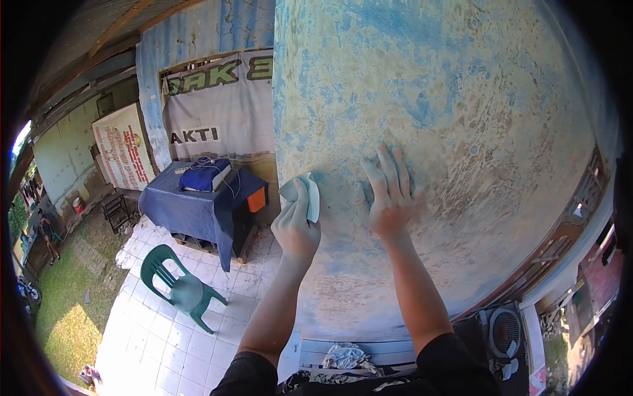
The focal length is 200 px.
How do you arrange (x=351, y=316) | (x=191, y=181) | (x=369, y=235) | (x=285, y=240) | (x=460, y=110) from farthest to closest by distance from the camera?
1. (x=191, y=181)
2. (x=351, y=316)
3. (x=369, y=235)
4. (x=285, y=240)
5. (x=460, y=110)

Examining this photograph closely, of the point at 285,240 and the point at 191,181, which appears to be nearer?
the point at 285,240

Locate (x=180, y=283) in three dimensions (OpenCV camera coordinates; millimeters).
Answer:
(-1332, 750, 1486)

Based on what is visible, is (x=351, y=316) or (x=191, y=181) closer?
(x=351, y=316)

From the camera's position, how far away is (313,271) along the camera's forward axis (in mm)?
560

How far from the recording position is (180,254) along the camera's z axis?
7.784ft

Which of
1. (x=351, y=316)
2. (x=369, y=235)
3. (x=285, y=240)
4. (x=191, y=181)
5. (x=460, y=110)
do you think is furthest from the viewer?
(x=191, y=181)

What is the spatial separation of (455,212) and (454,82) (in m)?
0.27

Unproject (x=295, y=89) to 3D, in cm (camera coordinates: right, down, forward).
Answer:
(-3.5, -16.0, 25.0)

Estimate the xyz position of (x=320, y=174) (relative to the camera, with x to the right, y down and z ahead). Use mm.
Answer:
(0, -51, 345)

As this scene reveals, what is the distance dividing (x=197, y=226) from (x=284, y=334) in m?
2.08

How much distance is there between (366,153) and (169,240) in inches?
126.70

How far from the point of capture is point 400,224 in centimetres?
34.4

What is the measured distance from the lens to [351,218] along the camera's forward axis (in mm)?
408

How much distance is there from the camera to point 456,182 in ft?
1.06

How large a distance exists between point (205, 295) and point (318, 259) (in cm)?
154.3

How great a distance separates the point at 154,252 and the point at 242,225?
1.14 metres

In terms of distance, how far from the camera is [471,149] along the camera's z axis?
27.4 cm

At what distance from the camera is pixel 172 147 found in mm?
2184

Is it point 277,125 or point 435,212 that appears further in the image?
point 435,212

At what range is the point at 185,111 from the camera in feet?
6.16

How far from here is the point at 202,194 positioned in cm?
172.1

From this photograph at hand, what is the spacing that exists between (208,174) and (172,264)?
161.3 centimetres
